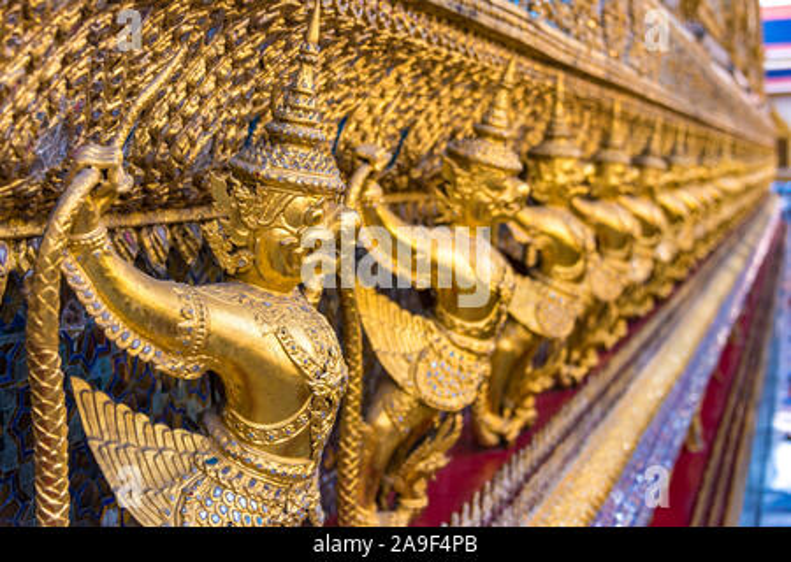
Please tell me how long the golden garuda statue at (x=442, y=336) is. Report lengths in m. Round it. Number only. Answer: 1.1
depth check: the golden garuda statue at (x=442, y=336) vs the golden naga serpent at (x=51, y=317), which is farther Answer: golden garuda statue
